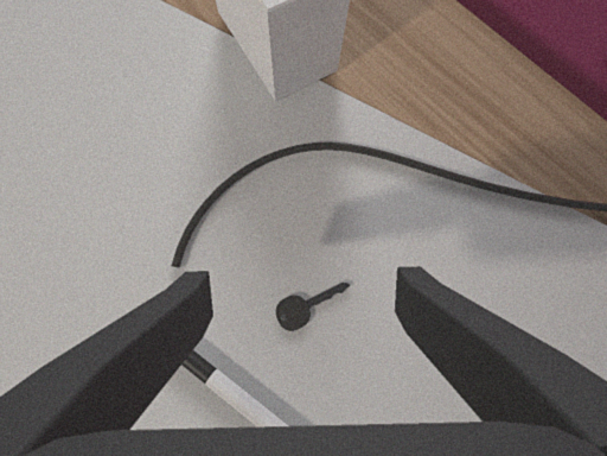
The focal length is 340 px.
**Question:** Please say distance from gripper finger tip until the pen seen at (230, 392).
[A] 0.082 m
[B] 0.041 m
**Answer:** [A] 0.082 m

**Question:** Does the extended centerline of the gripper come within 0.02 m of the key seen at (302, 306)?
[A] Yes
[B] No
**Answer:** [B] No

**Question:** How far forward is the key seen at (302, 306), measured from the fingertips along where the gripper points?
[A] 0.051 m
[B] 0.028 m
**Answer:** [A] 0.051 m

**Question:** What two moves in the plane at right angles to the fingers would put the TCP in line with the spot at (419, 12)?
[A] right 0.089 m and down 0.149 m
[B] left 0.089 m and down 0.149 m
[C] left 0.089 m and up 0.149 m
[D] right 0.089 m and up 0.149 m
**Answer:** [D] right 0.089 m and up 0.149 m

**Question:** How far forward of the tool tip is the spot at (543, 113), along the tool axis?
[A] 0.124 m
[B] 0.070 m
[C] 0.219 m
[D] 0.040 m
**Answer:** [A] 0.124 m

